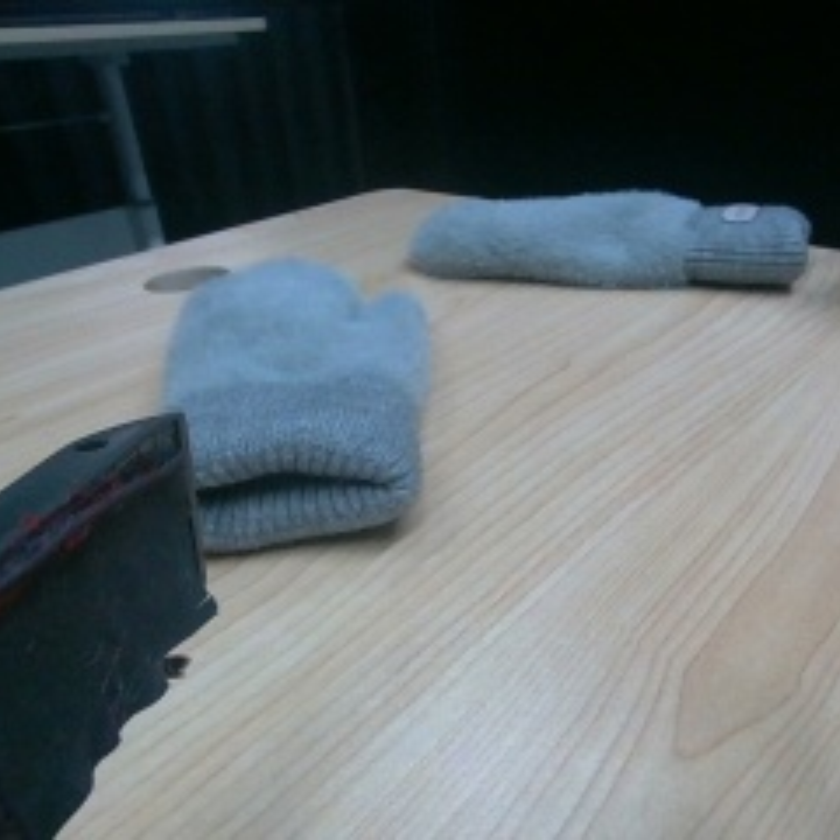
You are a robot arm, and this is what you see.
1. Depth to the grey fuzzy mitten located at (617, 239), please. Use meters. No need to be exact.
It's 0.41 m away.
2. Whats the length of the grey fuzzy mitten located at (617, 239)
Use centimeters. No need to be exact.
Around 21 cm, longest side.
